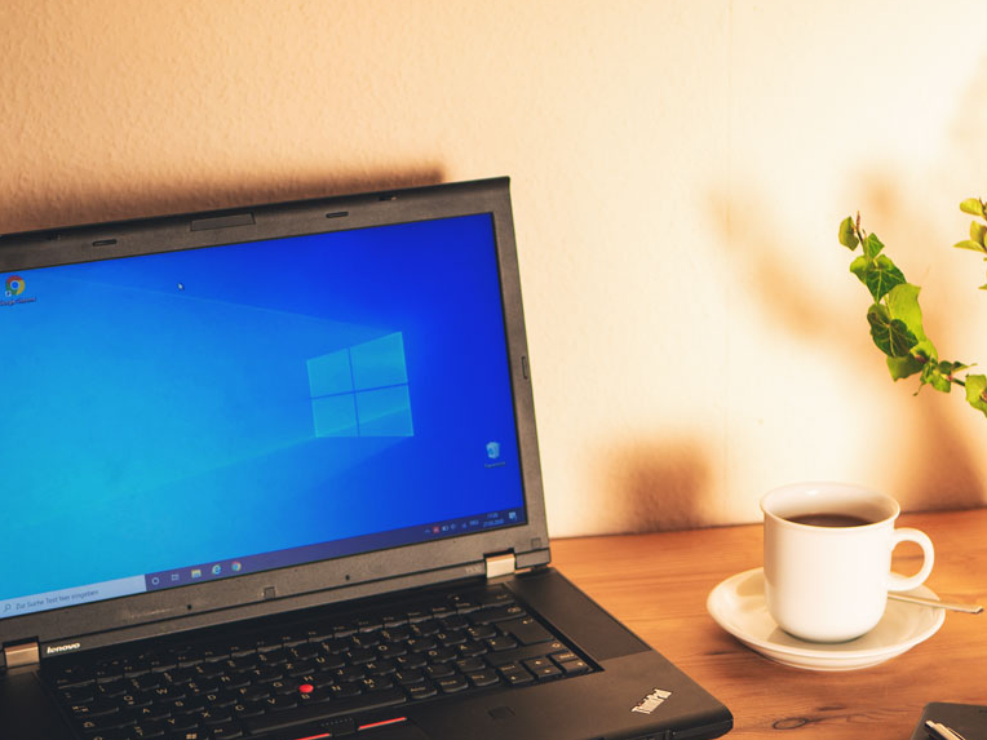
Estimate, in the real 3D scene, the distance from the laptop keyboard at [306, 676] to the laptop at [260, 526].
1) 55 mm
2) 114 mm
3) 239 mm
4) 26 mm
2
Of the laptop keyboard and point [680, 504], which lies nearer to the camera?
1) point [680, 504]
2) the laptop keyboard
2
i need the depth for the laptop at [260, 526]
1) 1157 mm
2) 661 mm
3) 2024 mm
1
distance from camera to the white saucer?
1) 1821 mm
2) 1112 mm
2
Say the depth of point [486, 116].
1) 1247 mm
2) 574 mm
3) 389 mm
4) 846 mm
1
